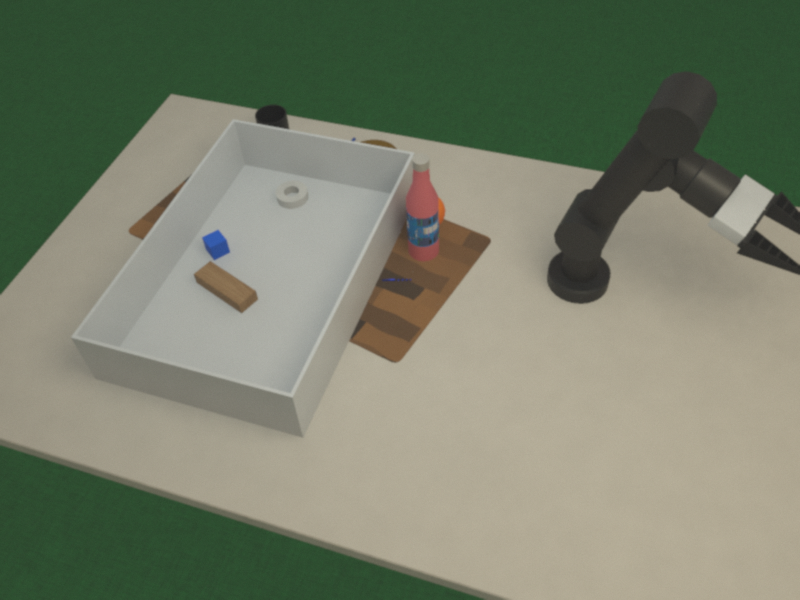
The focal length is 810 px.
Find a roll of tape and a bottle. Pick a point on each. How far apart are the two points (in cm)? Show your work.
Roll of tape: pixel (292, 200), depth: about 167.2 cm
Bottle: pixel (422, 212), depth: about 147.5 cm
Difference across the image: about 26.6 cm
Depth difference = 167.2 - 147.5 = 19.7 cm
Distance = sqrt(difference across the image^2 + depth difference^2) = sqrt(26.6^2 + 19.7^2) = 33.1 cm
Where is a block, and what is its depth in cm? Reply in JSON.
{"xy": [226, 287], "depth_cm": 151.4}
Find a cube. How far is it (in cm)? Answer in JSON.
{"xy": [216, 244], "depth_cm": 157.6}
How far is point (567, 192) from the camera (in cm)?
168.4
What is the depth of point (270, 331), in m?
1.476
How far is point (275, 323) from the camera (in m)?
1.488
